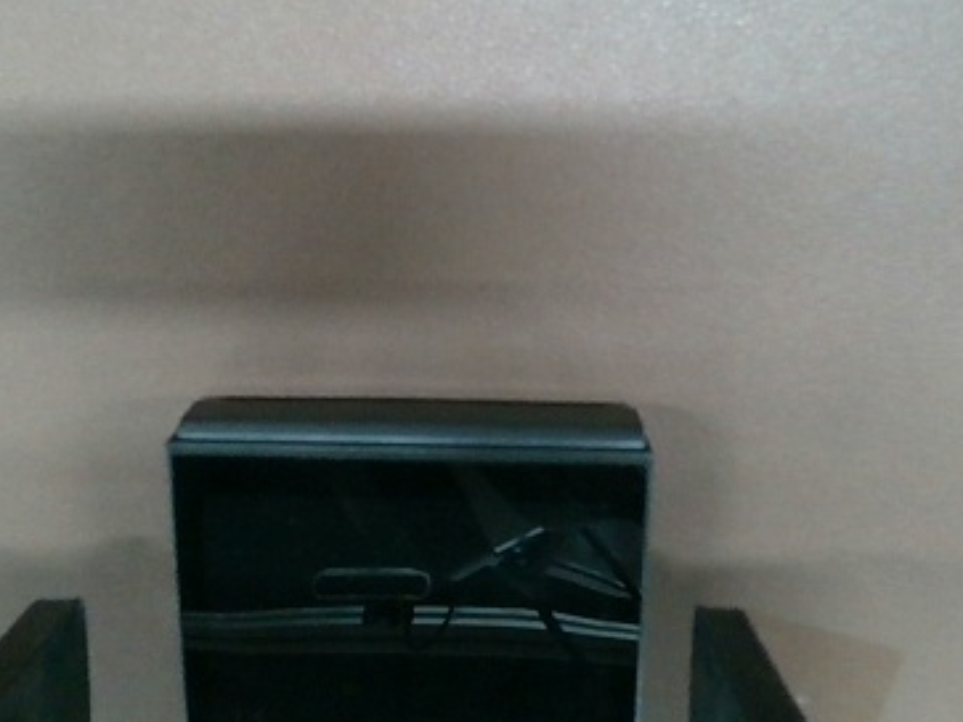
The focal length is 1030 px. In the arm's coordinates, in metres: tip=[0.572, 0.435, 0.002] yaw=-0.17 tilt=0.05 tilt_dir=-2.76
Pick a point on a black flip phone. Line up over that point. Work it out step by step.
Black flip phone: pixel (404, 633)
Going straight down, the gripper lands at: (398, 627)
Gap right in the image ≈ 0.002 m
Gap up in the image ≈ 0.005 m
Image right, in the arm's axes = (cos(yaw), sin(yaw)) = (cos(-0.17), sin(-0.17)) = (0.986, -0.169)
Image up, in the arm's axes = (-sin(yaw), cos(yaw)) = (0.169, 0.986)
Move = gap right × image right + gap up × image up = 0.002 × (0.986, -0.169) + 0.005 × (0.169, 0.986) = (0.003, 0.005) m
New position = tip + move = (0.572, 0.435) + (0.003, 0.005) = (0.575, 0.440) m
Length of the move = √(0.003² + 0.005²) = 0.006 m
Already lined up (within 0.02 m)? 0.006 < 0.02, so yes
